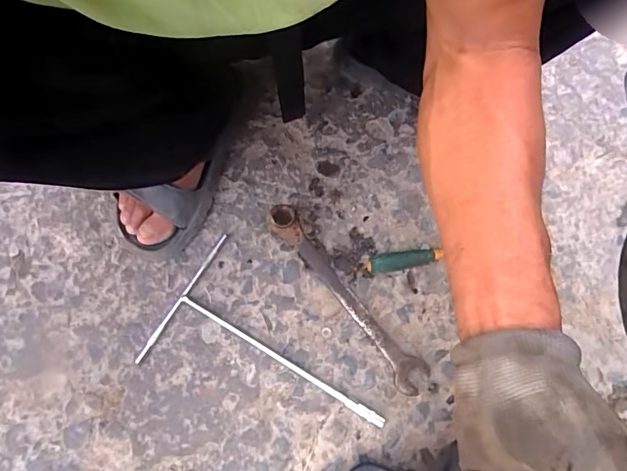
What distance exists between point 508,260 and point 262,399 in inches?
13.82

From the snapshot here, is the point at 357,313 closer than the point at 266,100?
Yes

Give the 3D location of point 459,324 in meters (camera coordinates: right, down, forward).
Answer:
(0.096, 0.058, 0.288)

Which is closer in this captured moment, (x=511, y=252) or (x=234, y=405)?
(x=511, y=252)

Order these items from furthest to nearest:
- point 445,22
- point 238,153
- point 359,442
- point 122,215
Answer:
point 238,153 → point 122,215 → point 359,442 → point 445,22

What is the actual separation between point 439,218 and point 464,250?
0.125 feet

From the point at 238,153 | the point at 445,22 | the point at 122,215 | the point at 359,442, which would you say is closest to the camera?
the point at 445,22

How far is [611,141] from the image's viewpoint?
2.025 ft

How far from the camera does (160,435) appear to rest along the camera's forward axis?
50.6 cm

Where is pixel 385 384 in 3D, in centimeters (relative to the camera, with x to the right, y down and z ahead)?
(8.5, 17.5, 52.1)

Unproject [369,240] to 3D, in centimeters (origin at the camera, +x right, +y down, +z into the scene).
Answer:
(7.3, 0.7, 57.5)

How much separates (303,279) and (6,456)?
387mm

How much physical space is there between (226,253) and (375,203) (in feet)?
0.679

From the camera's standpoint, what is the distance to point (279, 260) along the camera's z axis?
567 mm

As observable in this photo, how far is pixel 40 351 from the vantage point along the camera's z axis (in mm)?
540

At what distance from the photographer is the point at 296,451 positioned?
50.2cm

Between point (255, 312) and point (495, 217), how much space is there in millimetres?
340

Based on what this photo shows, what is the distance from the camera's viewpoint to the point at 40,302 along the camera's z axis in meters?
0.558

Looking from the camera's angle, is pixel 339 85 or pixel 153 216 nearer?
pixel 153 216

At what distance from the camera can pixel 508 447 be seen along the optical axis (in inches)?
9.04

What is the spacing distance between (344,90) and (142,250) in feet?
1.167

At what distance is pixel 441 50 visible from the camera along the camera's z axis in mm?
346

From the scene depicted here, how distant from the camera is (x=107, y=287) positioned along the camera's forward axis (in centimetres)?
56.1
